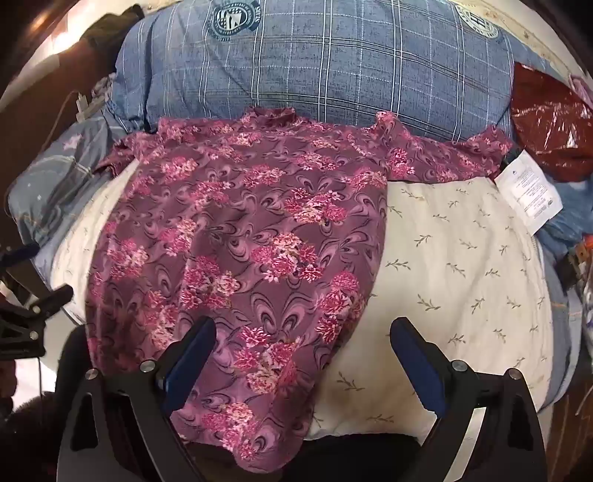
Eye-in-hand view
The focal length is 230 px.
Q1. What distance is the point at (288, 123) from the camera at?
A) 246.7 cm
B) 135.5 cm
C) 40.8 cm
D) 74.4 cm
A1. C) 40.8 cm

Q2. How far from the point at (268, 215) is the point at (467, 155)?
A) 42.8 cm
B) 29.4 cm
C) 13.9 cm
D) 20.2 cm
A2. A) 42.8 cm

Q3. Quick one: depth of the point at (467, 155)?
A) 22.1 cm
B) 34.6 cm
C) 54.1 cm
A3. B) 34.6 cm

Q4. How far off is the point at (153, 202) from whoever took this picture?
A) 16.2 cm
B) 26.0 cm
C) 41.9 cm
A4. B) 26.0 cm

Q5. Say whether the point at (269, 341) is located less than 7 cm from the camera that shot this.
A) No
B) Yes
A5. A) No

